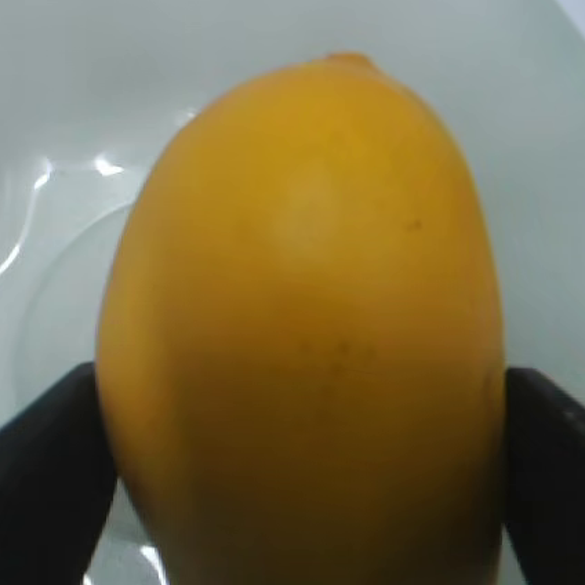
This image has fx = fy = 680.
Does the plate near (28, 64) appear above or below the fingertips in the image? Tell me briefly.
The plate near (28, 64) appears above the fingertips in the image.
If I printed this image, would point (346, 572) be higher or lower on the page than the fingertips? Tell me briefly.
In the image, point (346, 572) appears lower than the fingertips.
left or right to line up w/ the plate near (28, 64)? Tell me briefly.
Relative to the gripper, the plate near (28, 64) is on the left.
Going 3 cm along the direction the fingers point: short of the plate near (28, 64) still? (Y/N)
Y
